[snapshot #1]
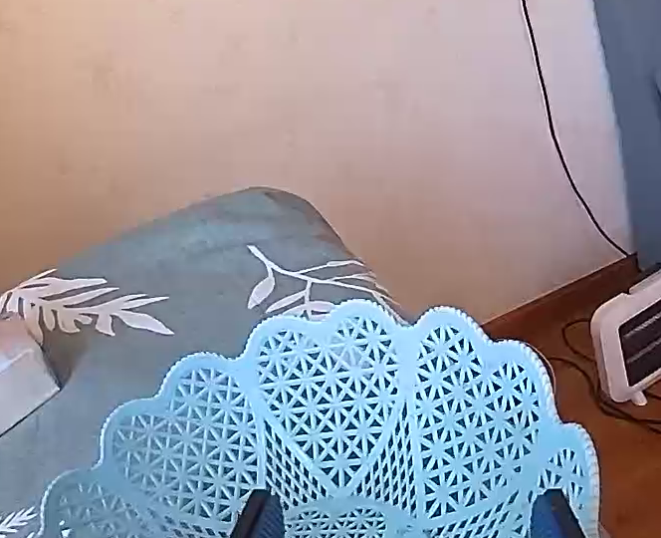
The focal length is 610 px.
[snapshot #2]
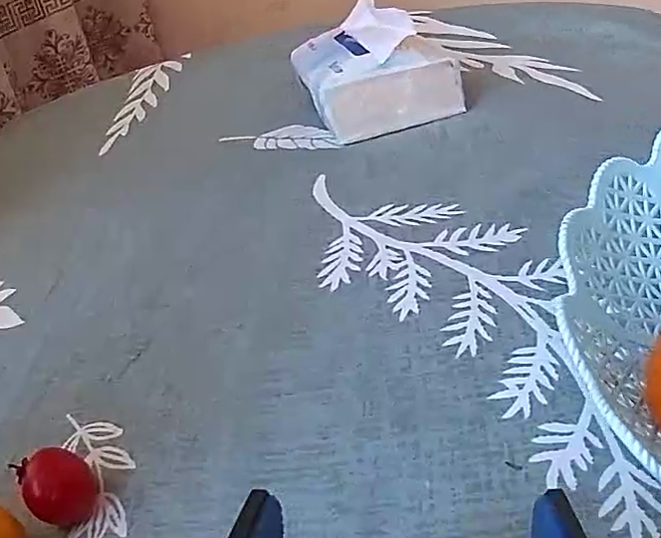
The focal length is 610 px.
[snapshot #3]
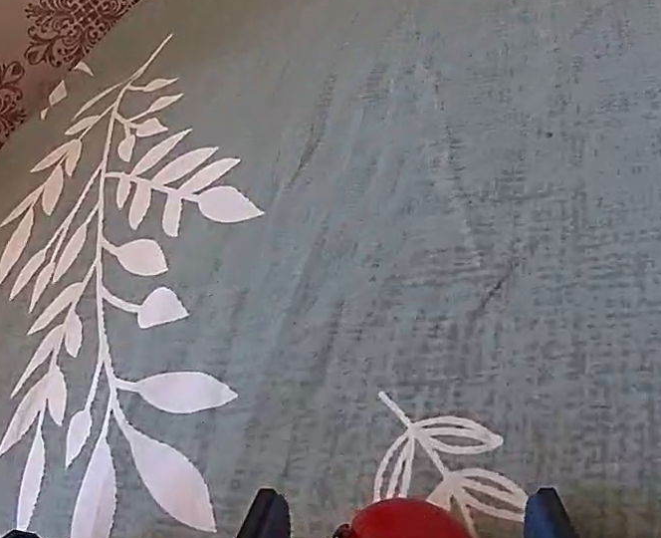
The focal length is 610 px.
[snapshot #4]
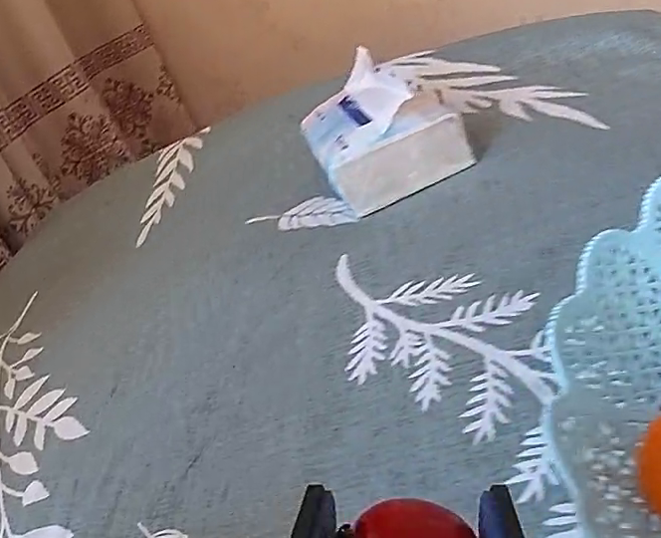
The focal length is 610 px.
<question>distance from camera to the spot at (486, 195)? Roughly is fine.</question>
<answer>37 centimeters</answer>
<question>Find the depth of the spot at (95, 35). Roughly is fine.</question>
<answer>111 centimeters</answer>
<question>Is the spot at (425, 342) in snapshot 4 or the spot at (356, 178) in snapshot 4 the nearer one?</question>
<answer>the spot at (425, 342) in snapshot 4</answer>
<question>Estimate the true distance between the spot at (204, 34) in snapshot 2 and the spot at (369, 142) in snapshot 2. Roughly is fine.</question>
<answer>94 centimeters</answer>
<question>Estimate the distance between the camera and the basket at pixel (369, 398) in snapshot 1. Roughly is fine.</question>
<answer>24 centimeters</answer>
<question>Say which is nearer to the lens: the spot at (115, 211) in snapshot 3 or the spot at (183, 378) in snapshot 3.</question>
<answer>the spot at (183, 378) in snapshot 3</answer>
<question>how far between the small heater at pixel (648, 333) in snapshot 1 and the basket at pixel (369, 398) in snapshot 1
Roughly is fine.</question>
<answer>111 centimeters</answer>
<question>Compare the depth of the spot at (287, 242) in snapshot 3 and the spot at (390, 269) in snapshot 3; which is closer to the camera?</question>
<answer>the spot at (390, 269) in snapshot 3</answer>
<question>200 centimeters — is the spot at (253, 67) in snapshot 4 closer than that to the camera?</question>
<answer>yes</answer>
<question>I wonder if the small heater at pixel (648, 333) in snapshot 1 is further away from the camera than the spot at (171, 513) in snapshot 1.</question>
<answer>yes</answer>
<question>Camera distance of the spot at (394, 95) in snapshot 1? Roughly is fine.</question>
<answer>125 centimeters</answer>
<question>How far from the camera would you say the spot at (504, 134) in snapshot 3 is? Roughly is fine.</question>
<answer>20 centimeters</answer>
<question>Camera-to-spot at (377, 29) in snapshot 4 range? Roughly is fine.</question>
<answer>113 centimeters</answer>
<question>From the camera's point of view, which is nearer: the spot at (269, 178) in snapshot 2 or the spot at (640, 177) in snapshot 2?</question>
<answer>the spot at (640, 177) in snapshot 2</answer>
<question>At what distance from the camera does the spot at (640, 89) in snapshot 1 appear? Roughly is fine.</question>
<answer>126 centimeters</answer>
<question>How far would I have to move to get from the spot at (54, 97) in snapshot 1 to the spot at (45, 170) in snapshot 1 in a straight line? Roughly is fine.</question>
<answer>14 centimeters</answer>
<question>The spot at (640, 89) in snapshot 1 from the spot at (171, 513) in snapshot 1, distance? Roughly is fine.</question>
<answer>139 centimeters</answer>
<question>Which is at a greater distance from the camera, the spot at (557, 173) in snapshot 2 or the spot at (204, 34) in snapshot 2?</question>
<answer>the spot at (204, 34) in snapshot 2</answer>
